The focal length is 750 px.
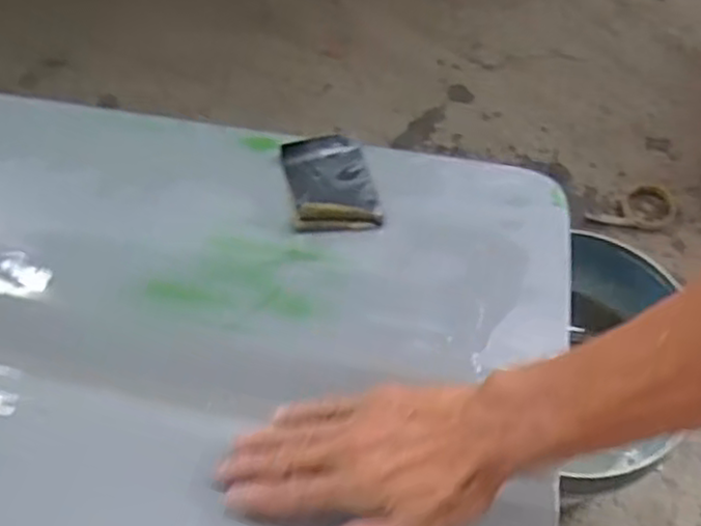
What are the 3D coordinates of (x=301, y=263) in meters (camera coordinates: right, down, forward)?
(-0.037, 0.000, 0.566)

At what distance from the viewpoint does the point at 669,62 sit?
4.636ft

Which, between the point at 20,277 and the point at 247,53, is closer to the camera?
the point at 20,277

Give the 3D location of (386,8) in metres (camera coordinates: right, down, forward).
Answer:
(0.072, -0.508, 1.496)

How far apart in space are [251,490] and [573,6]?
4.194 ft

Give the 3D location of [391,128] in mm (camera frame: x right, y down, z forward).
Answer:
(75, -247, 1369)

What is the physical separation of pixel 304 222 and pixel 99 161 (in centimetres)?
20.7

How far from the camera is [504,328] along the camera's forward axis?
528 millimetres

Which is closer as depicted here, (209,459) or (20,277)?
(209,459)

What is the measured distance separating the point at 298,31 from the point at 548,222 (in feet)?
3.209

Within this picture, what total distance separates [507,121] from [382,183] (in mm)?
812

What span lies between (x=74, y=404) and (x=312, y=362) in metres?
0.171

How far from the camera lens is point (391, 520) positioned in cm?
42.9

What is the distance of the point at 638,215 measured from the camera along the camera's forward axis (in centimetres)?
126.4

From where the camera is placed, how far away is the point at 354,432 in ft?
1.522

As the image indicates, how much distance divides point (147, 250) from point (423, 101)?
90.6 centimetres

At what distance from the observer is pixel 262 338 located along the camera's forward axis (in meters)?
0.536

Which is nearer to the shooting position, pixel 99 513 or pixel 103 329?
pixel 99 513

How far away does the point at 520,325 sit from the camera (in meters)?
0.528

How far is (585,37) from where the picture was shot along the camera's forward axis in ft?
4.689

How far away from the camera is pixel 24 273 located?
58.1 cm

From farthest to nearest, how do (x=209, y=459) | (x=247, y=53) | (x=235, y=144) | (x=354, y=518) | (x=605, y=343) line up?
1. (x=247, y=53)
2. (x=235, y=144)
3. (x=209, y=459)
4. (x=354, y=518)
5. (x=605, y=343)

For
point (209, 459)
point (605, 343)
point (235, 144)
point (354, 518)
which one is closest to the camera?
point (605, 343)
